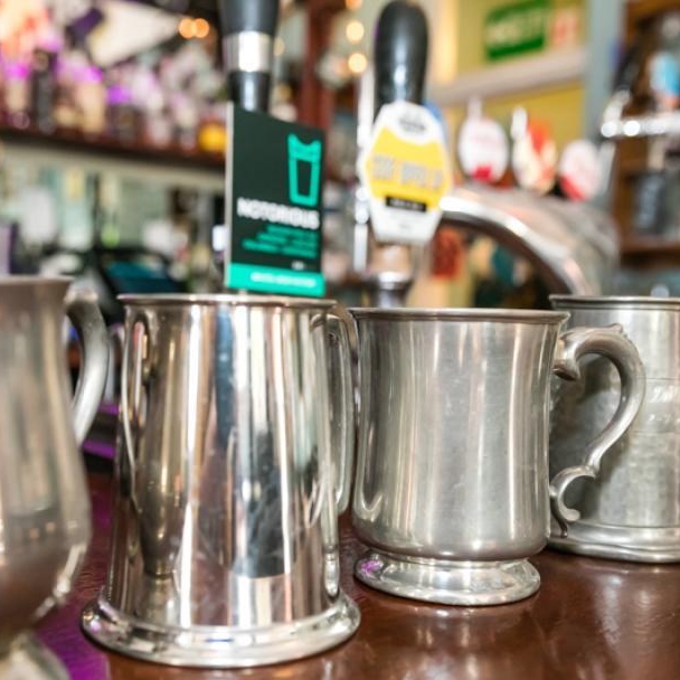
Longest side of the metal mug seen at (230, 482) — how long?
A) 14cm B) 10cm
A)
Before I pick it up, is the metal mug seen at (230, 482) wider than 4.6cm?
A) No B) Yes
B)
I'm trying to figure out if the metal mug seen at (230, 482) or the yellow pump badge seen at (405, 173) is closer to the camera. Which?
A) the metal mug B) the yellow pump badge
A)
